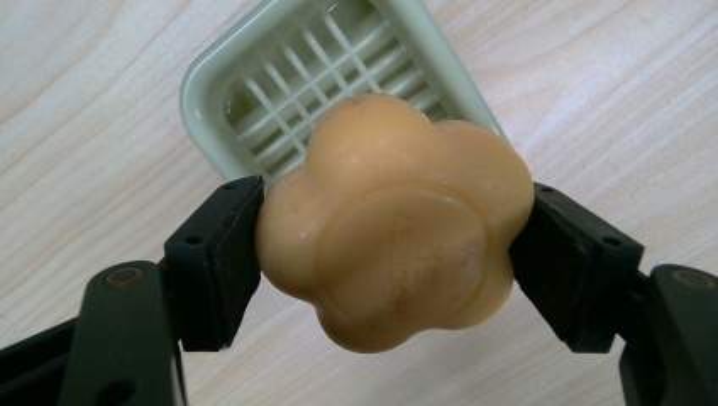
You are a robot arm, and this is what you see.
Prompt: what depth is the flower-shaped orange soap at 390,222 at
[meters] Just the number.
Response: 0.075

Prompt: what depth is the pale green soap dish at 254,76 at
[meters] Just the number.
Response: 0.127

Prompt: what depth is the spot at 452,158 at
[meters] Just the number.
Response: 0.077

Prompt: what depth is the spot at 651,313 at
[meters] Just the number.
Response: 0.065

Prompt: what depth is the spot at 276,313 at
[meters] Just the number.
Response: 0.178

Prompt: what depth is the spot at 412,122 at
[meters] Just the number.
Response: 0.076

